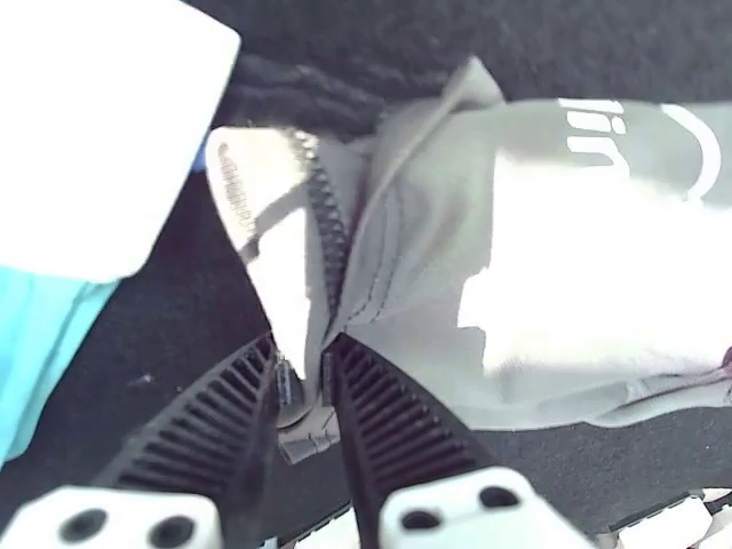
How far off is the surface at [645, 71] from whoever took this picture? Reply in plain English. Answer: Looks like 130 mm.
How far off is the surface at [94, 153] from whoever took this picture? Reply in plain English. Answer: Looks like 105 mm.
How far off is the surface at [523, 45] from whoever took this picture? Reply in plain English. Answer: Looks like 123 mm.
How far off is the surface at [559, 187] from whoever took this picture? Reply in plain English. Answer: Looks like 135 mm.
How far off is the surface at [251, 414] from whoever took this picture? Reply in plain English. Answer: Looks like 100 mm.
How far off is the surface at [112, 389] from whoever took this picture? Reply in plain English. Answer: Looks like 194 mm.
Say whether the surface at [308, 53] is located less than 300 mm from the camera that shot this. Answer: Yes
